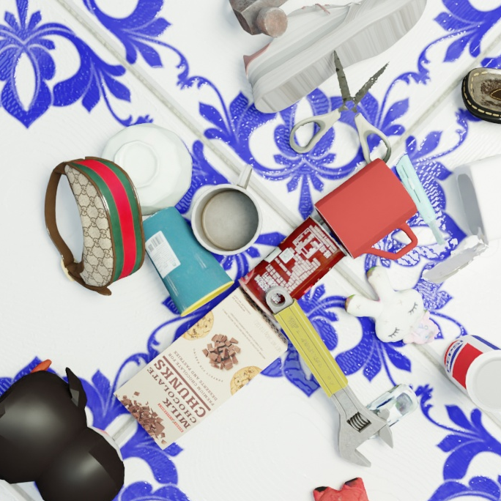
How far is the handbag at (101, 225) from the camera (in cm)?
81.7
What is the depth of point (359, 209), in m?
0.78
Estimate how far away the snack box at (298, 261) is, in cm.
83.1
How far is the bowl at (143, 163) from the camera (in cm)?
83.0
